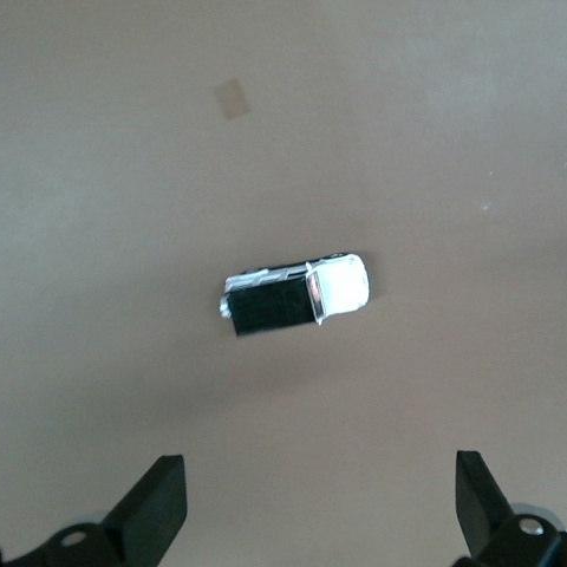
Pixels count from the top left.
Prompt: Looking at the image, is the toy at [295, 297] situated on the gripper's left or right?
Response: left

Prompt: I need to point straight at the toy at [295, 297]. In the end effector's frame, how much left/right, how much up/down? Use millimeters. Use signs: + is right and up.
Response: [-40, 34]

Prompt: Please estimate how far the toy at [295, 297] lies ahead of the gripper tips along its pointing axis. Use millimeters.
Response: 244

